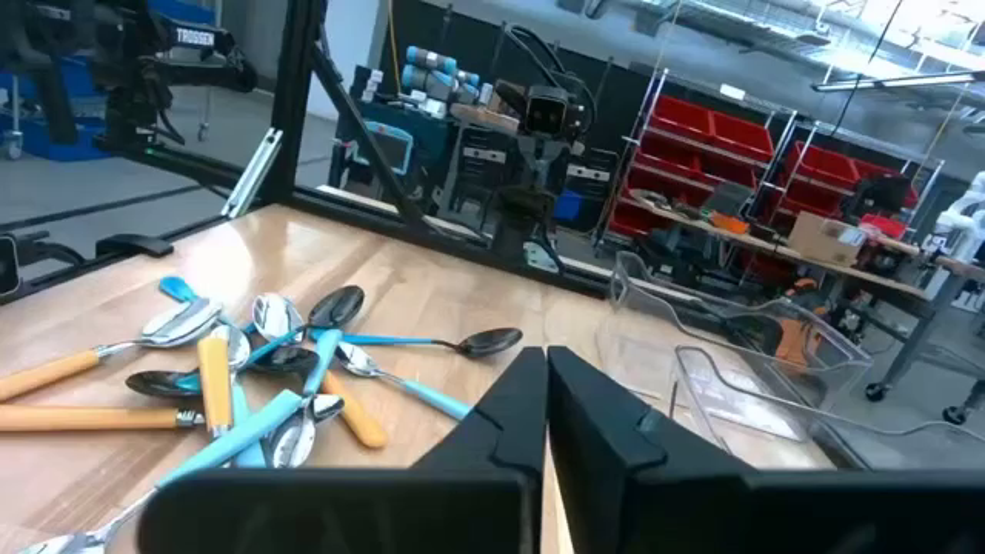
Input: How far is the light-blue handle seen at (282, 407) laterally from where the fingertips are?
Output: It's 14.2 cm to the left.
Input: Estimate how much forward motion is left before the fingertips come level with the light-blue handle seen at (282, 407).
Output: Approximately 16.4 cm.
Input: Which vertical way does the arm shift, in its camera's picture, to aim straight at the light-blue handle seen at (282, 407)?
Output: Shift down.
